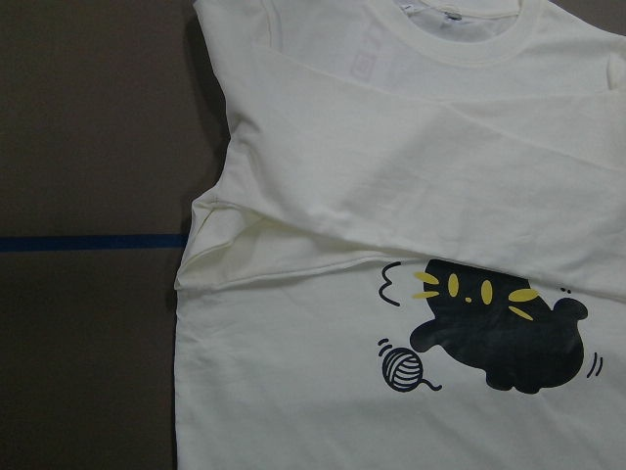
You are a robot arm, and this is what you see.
Operator: I need to know which of point (15,133) and the sleeves seen at (421,148) is farther from the camera. Answer in a sentence.
Robot: Between point (15,133) and the sleeves seen at (421,148), the object deeper in the scene is the sleeves seen at (421,148).
Operator: Range to point (317,167)? [cm] Answer in a sentence.
Robot: By my estimate, point (317,167) is 36.3 cm from the camera.
Operator: Using depth, how far is the sleeves seen at (421,148) from point (15,133)? [cm] Answer in a sentence.
Robot: The vector from the sleeves seen at (421,148) to point (15,133) has a length of 31.1 cm.
Operator: Does point (3,334) lie beyond 17 cm of the camera? Reply YES or NO.
Robot: YES.
Operator: Along the viewing direction, how far away is point (66,78)? [cm] Tell me briefly.
Robot: The camera is separated from point (66,78) by 33.8 cm.
Operator: I'd like the distance from the camera to point (466,233). [cm] Answer in a sentence.
Robot: Relative to the camera, point (466,233) sits at a depth of 37.8 cm.
Operator: If I drew a straight line from point (366,113) to point (66,78), how long would it be? [cm] Tell me briefly.
Robot: The 3D distance between point (366,113) and point (66,78) comes to 23.5 cm.
Operator: I'd like the distance from the camera to point (366,113). [cm] Answer in a sentence.
Robot: By my estimate, point (366,113) is 38.9 cm from the camera.
